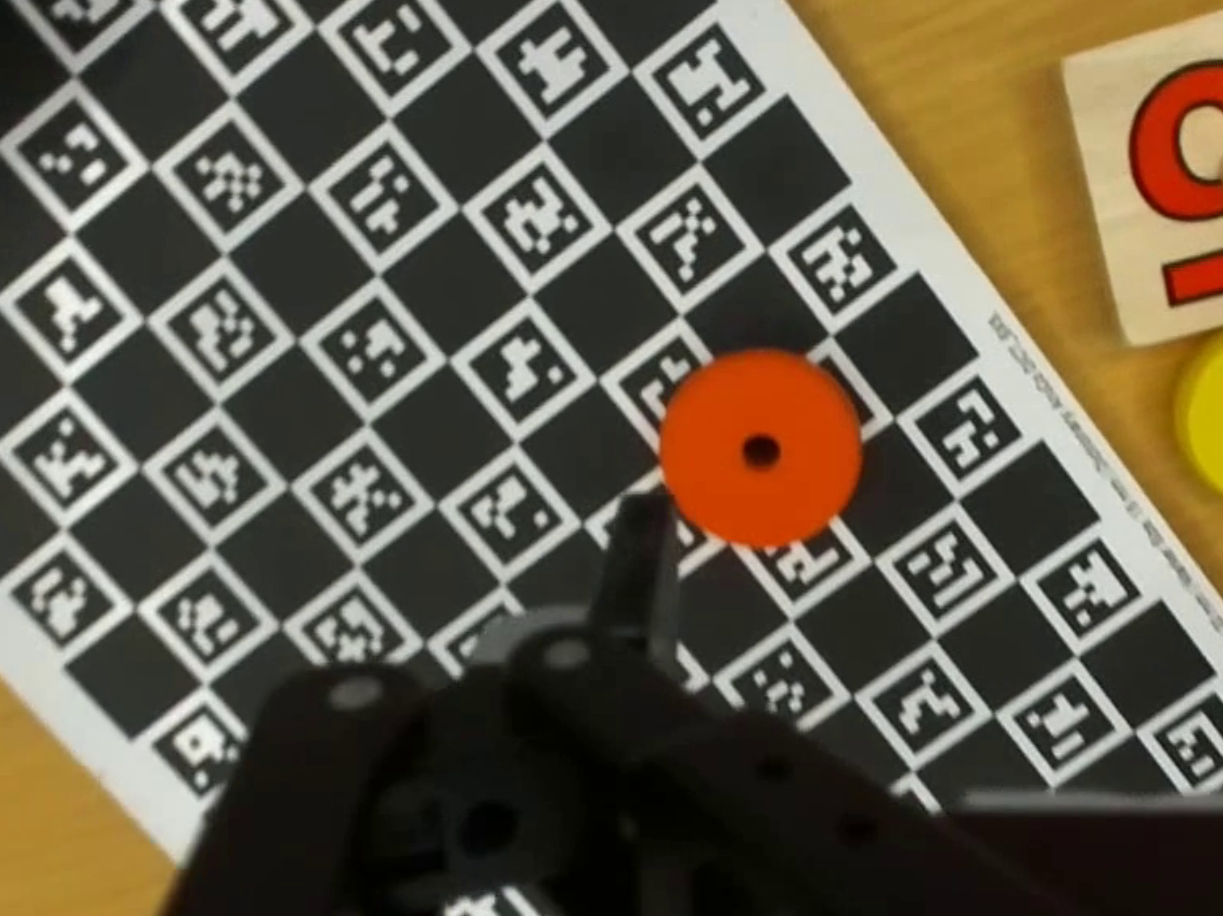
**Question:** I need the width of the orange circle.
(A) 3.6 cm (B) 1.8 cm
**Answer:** (A) 3.6 cm

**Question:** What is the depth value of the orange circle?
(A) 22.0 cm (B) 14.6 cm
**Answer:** (A) 22.0 cm

